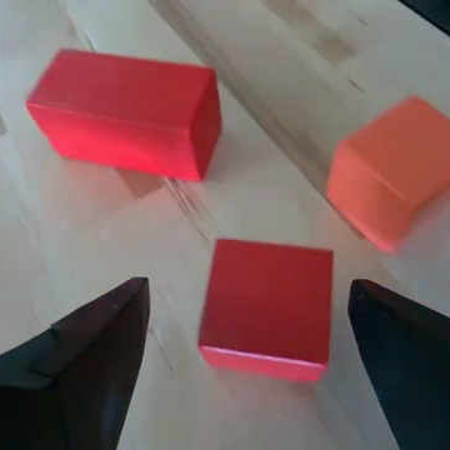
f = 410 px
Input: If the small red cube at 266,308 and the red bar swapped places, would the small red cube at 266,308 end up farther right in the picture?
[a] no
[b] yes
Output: [a]
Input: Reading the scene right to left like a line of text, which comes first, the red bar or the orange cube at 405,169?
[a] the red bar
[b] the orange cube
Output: [b]
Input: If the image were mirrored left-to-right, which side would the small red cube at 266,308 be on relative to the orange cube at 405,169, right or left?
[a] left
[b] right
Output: [b]
